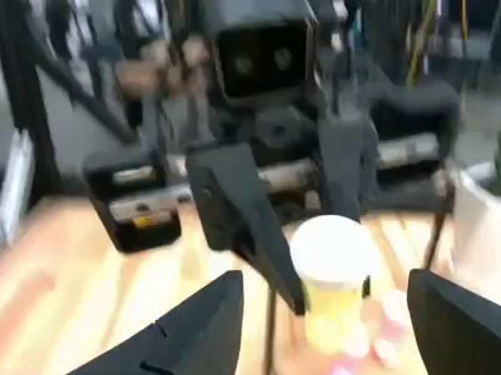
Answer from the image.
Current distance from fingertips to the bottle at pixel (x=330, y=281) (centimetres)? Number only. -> 1.2
